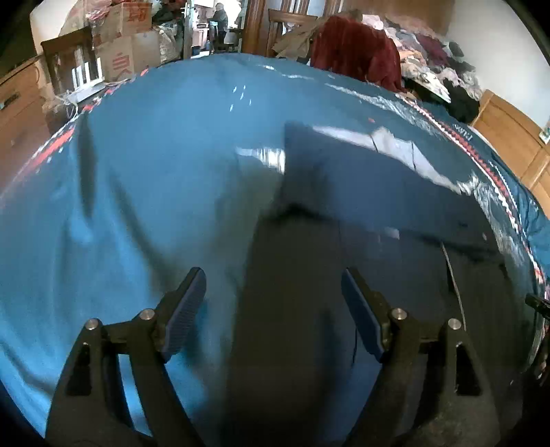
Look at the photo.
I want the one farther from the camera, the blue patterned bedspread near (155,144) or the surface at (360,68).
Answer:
the surface at (360,68)
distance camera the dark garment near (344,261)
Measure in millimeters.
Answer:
174 mm
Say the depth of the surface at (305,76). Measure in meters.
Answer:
0.651 m
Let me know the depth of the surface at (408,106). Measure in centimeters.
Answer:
82.3 cm
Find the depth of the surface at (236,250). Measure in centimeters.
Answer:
16.5 cm
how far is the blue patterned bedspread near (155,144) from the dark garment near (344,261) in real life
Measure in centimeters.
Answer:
25.9 cm
